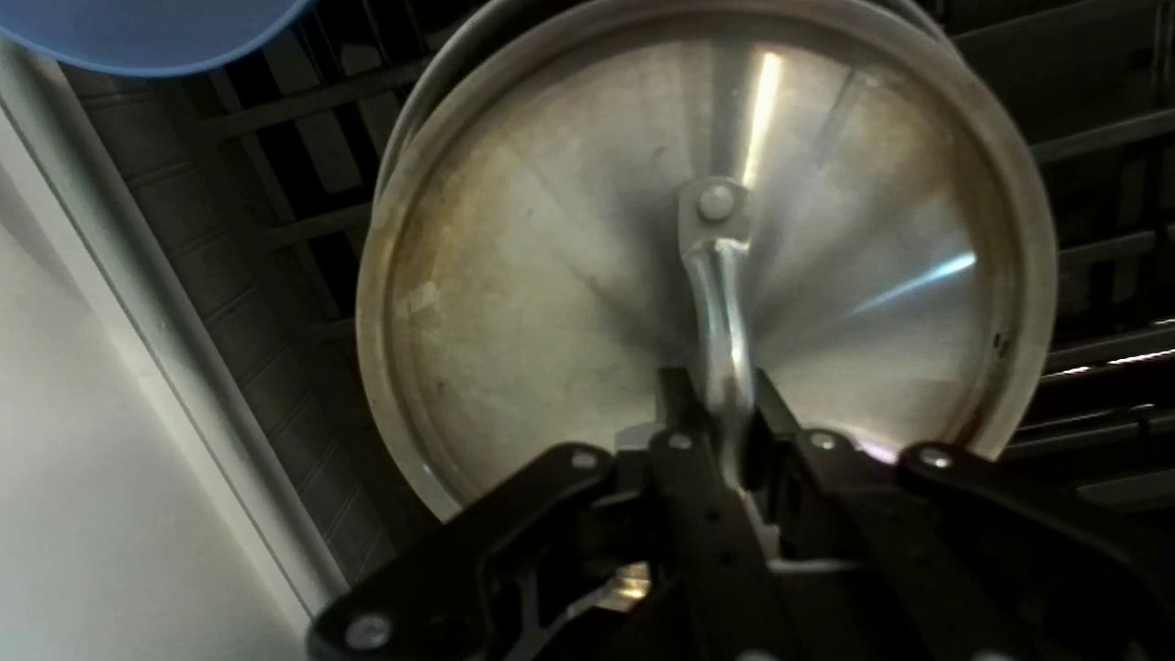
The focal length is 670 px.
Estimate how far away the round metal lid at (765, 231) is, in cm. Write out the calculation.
True size ≈ 17.8 cm
Edge pixels: (360, 276), (1045, 200)
Size in pixels = sqrt((1045 - 360)^2 + (276 - 200)^2) = 689 px
Depth = focal length * true size / size in pixels = 670 * 17.8 / 689 = 17.3 cm
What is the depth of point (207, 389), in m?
0.400
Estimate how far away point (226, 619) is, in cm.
39.5
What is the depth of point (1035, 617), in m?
0.104
